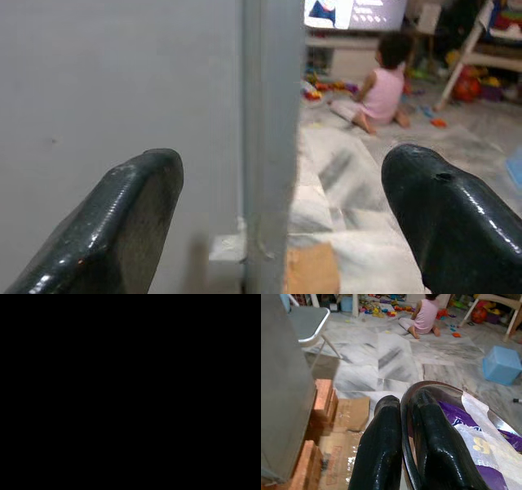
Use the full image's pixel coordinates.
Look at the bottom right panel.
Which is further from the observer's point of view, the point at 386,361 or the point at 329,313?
the point at 386,361

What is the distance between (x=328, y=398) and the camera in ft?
2.811

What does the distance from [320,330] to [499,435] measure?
0.933 metres

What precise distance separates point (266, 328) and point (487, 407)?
546 mm

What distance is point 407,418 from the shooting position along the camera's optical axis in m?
0.082

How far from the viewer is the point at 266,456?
17.51 inches

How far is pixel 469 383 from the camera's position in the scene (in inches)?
52.89

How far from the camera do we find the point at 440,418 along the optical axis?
6.7 centimetres

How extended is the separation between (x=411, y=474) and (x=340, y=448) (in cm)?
88.6

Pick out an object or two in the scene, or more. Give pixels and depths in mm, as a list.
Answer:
- white chair [310,321]: 891 mm
- shiny bowl [444,387]: 156 mm
- purple packet [490,476]: 103 mm

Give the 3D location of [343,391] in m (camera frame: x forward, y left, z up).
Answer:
(1.108, 0.339, -0.015)

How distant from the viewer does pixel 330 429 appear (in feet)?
2.999

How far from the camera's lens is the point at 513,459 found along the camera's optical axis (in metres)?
0.120

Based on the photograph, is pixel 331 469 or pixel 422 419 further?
pixel 331 469

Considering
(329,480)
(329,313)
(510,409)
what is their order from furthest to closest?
(510,409)
(329,313)
(329,480)

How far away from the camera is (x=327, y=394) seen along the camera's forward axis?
33.28 inches

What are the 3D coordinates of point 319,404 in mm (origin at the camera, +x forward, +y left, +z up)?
(800, 361, -75)

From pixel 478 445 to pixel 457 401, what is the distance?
0.054m
